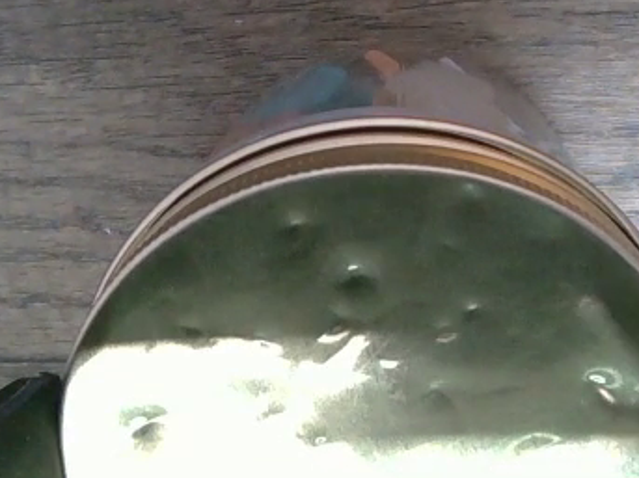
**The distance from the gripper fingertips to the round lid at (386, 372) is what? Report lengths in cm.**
1.3 cm

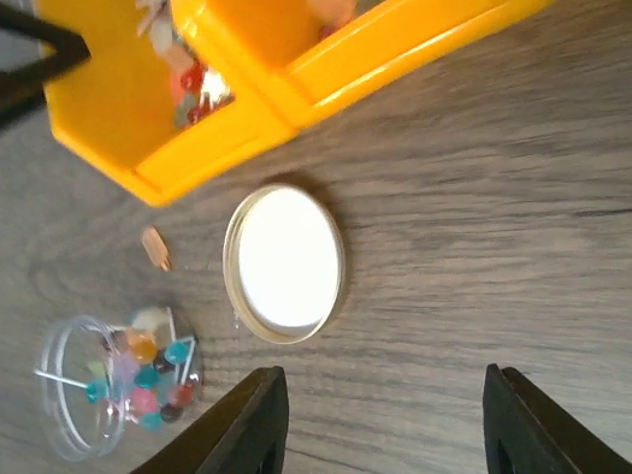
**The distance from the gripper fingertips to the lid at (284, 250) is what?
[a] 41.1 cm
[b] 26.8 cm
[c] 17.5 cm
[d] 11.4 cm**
c

